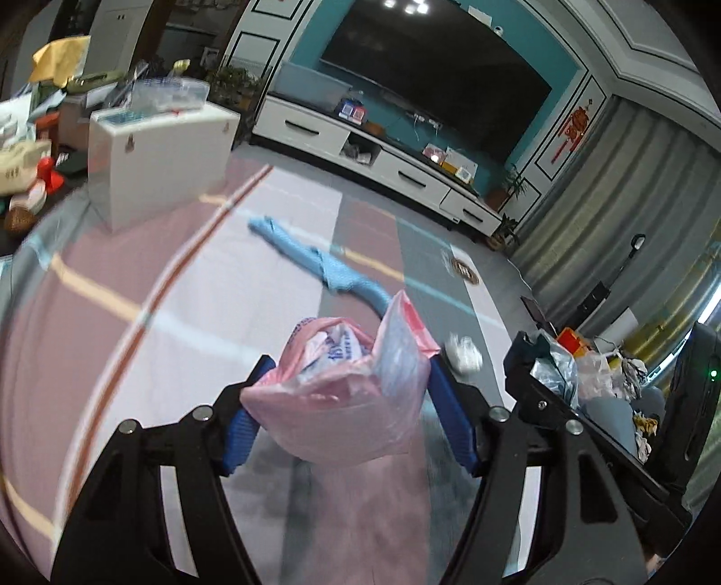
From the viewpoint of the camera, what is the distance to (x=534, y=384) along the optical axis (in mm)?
133

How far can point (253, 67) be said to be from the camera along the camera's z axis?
56.23 inches

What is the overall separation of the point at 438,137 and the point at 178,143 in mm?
2145

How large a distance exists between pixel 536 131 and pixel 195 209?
2702 mm

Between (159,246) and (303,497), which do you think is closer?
(303,497)

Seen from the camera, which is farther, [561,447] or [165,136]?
[165,136]

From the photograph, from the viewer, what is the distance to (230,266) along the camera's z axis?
270 mm

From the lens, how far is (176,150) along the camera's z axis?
0.238m

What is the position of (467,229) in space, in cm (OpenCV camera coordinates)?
(102.9, -53.2, 222.8)

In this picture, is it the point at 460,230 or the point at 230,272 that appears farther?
the point at 460,230

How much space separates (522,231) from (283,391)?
306.6cm

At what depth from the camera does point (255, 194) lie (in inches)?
15.31

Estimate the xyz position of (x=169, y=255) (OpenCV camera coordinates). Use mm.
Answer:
(-185, -35, 239)

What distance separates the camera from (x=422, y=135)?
6.112 ft

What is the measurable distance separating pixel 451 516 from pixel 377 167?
193.0cm

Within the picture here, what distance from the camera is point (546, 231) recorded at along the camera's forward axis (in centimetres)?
221.9

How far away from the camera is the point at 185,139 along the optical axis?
240 mm
